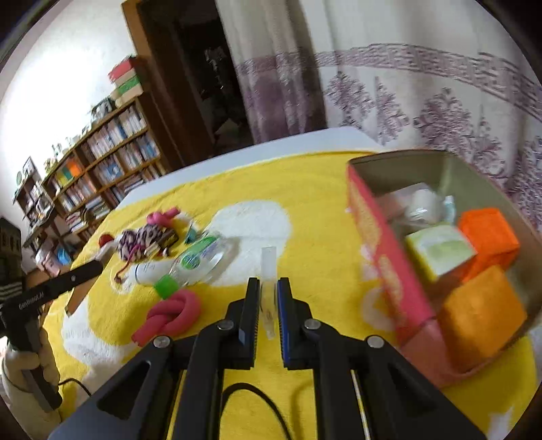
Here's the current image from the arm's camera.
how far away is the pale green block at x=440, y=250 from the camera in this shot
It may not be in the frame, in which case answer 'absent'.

11.4 centimeters.

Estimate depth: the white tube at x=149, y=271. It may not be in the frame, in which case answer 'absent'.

23.1 centimeters.

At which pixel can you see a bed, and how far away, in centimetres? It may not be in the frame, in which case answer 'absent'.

absent

